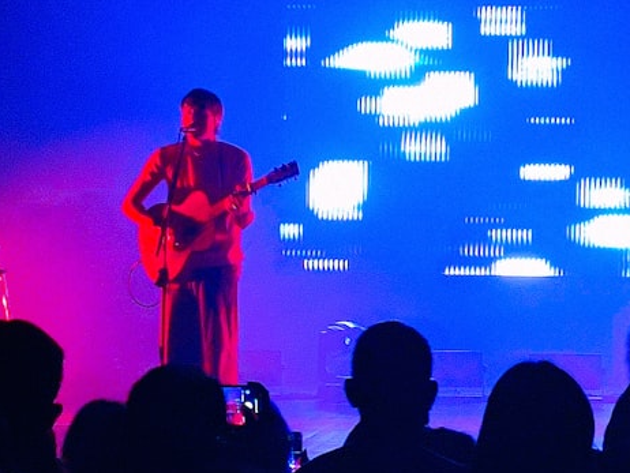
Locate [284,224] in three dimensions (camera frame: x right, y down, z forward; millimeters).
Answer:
(-273, -115, 10128)

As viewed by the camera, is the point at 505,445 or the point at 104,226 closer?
the point at 505,445

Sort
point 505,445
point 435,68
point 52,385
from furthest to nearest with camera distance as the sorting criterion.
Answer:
point 435,68
point 52,385
point 505,445

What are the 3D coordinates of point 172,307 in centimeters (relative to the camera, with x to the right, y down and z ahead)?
(-77, 39, 612)

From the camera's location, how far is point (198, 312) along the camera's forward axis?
239 inches

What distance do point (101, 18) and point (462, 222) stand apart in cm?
391

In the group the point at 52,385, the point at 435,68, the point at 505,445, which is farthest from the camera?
the point at 435,68

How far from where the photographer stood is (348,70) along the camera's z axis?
9.97 meters

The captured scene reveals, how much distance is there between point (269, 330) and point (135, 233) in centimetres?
156

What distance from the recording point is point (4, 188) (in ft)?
35.9

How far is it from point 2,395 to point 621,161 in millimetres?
7831

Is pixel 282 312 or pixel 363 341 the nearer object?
pixel 363 341

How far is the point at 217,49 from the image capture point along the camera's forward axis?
10.5 meters

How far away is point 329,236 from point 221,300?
13.2ft

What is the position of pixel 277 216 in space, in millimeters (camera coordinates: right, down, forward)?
(-340, -193, 10262)

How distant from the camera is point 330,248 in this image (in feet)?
32.9

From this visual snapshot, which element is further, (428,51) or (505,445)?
(428,51)

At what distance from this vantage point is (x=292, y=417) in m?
8.89

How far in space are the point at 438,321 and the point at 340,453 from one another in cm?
760

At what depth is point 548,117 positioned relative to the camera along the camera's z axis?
9.67 metres

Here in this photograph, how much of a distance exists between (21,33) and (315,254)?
342 centimetres

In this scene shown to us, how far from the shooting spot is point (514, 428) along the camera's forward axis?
2120mm

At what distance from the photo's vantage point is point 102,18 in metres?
10.5
